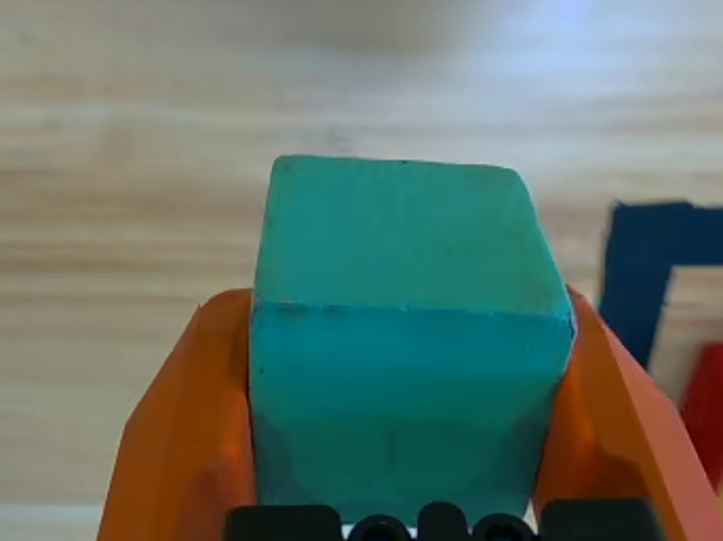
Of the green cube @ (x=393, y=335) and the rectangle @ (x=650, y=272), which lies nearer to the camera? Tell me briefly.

Looks like the green cube.

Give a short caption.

Gripper holding a teal block

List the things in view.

Teal block, orange gripper fingers, blue strips, red object, wooden surface

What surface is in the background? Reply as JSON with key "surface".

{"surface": "light wood grain"}

